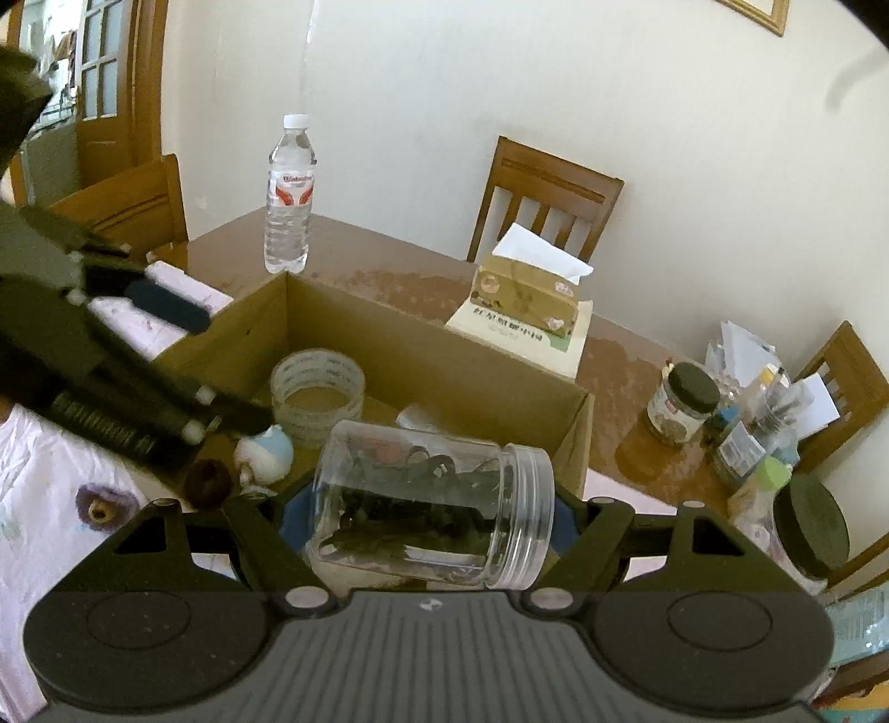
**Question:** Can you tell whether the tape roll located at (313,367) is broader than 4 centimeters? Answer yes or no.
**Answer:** yes

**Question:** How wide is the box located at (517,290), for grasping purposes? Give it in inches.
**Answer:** The box located at (517,290): about 2.8 inches.

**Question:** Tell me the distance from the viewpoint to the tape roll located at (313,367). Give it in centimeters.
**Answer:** That's 37.4 centimeters.

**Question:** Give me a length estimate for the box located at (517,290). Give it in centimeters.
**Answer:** Around 13.4 centimeters long.

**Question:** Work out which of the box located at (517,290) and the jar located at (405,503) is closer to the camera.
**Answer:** The jar, it seems.

